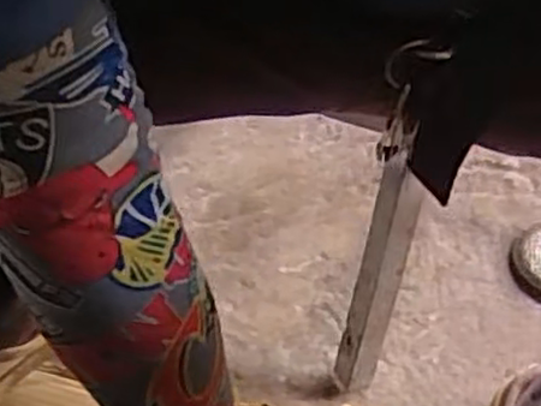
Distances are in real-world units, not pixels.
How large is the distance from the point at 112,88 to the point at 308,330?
1.522 feet

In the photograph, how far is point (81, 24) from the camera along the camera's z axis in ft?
0.920

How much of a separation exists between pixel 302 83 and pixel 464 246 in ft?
1.249

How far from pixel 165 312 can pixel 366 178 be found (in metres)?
0.503

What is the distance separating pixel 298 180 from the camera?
2.784ft

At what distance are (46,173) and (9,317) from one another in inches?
10.26

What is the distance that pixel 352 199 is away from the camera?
81.7 centimetres

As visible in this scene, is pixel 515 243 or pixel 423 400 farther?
pixel 515 243

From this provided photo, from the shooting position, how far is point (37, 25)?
0.267 metres

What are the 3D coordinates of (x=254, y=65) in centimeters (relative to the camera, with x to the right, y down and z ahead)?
(-1.0, -7.2, 45.3)

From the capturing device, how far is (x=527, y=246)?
79.7 centimetres

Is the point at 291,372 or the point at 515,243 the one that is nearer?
the point at 291,372

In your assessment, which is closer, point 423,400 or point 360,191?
point 423,400

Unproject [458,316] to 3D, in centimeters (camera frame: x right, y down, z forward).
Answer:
(16.3, 10.2, 74.9)

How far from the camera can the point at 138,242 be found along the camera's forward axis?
335mm

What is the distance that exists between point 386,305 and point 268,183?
0.223 metres

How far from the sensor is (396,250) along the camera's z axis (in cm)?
66.1

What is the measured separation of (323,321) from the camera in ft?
2.412

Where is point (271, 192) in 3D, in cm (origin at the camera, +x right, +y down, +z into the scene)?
(-0.1, -0.9, 84.1)

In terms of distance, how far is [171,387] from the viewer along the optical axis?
0.382 meters

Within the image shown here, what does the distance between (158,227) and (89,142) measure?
60 millimetres
